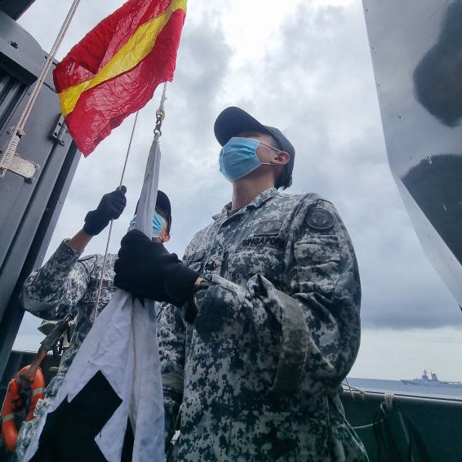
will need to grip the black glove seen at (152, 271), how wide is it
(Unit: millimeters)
I'd estimate 108 millimeters.
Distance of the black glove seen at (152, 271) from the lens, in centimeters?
Roughly 70.5 centimeters.
